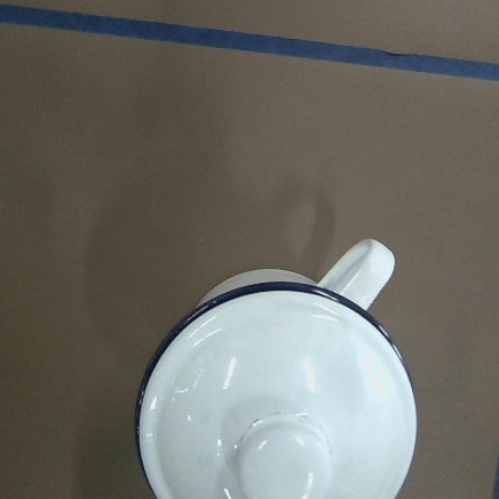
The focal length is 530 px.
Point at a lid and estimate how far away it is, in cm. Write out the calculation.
Position in the image: (275, 395)
Edges: (141, 390), (411, 390)
Span in pixels = 411 − 141 = 270 px
Actual span ≈ 10.1 cm
Distance from the camera = focal length × actual span ÷ span in pixels = 530 × 10.1 ÷ 270 = 19.8 cm
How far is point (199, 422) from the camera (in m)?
0.187
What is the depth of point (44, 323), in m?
0.302
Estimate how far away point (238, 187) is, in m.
0.303
